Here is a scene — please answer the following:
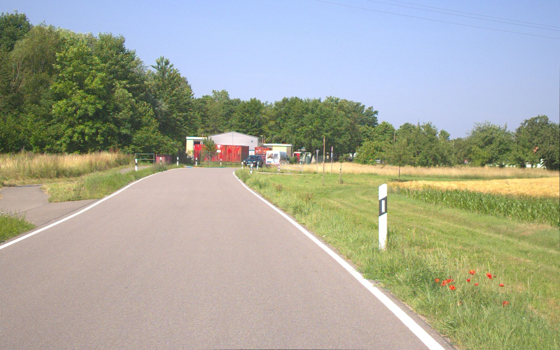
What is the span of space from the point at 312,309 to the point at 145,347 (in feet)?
8.14

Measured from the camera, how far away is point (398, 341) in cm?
835

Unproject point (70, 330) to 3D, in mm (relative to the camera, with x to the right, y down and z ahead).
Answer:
(-1861, 1419, 8950)

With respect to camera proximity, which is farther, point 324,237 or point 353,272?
point 324,237

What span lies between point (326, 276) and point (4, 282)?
13.3 feet

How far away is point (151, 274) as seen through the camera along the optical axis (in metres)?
13.1

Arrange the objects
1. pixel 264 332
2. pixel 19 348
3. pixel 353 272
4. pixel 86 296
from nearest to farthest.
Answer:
pixel 19 348 → pixel 264 332 → pixel 86 296 → pixel 353 272

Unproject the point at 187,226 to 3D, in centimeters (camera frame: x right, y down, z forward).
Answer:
(-197, 119, 2180)

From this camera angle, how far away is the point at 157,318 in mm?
9542

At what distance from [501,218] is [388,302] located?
87.0 ft

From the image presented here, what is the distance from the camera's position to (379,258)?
14.2 meters

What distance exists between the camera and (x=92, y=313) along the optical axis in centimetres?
984

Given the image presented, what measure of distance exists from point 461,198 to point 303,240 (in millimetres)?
33627

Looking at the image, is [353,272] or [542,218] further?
[542,218]

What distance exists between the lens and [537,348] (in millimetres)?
7427

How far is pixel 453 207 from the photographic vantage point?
43786 millimetres

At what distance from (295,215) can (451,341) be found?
17.5 metres

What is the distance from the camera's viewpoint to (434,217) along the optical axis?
38.2m

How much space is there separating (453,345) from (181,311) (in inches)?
117

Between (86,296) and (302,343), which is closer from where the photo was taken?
(302,343)

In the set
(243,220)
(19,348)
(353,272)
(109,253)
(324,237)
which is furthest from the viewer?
(243,220)

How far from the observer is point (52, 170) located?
59.4m

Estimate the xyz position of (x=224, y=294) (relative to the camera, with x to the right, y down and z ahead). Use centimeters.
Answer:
(-60, 137, 1114)
